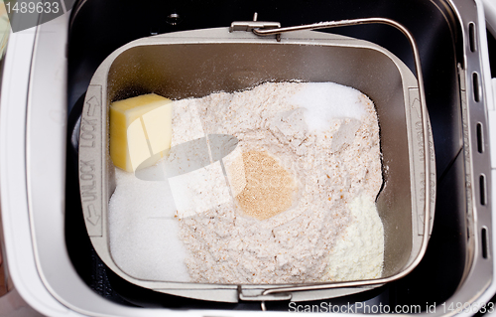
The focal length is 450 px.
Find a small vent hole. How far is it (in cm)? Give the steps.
Pixel: (482, 190)
Edge pixels: (482, 174), (483, 205)
Apparent size = sqrt((483 - 482)^2 + (205 - 174)^2) = 31 px
True size ≈ 1.4 cm
Depth = focal length * true size / apparent size = 450 * 1.4 / 31 = 20.3 cm
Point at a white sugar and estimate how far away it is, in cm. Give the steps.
Pixel: (145, 230)
Edge pixels: (126, 172), (163, 280)
Apparent size = sqrt((163 - 126)^2 + (280 - 172)^2) = 114 px
True size ≈ 6.1 cm
Depth = focal length * true size / apparent size = 450 * 6.1 / 114 = 24.1 cm
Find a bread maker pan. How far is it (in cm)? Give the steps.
Pixel: (267, 64)
Edge pixels: (85, 99), (434, 165)
Apparent size = sqrt((434 - 85)^2 + (165 - 99)^2) = 355 px
True size ≈ 19.7 cm
Depth = focal length * true size / apparent size = 450 * 19.7 / 355 = 25.0 cm
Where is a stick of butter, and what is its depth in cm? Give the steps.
Pixel: (140, 130)
Edge pixels: (124, 169), (154, 93)
Apparent size = sqrt((154 - 124)^2 + (169 - 93)^2) = 82 px
True size ≈ 4.6 cm
Depth = focal length * true size / apparent size = 450 * 4.6 / 82 = 25.2 cm
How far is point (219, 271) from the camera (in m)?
0.240
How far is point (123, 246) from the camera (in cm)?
23.5
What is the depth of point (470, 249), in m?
0.208
